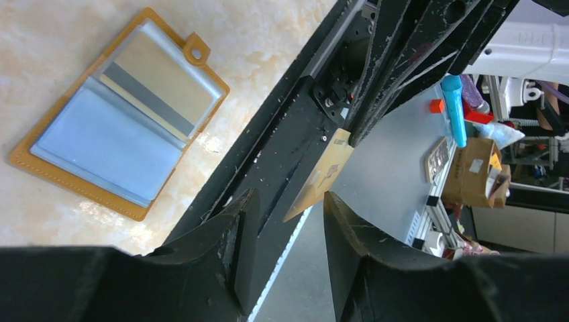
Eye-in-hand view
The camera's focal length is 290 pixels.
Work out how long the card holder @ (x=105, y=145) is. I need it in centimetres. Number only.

15.9

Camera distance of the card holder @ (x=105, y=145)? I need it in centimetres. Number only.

23.1

